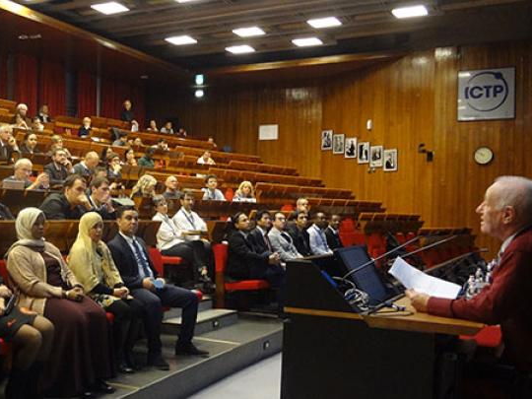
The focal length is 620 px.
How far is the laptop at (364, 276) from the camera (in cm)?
265.8
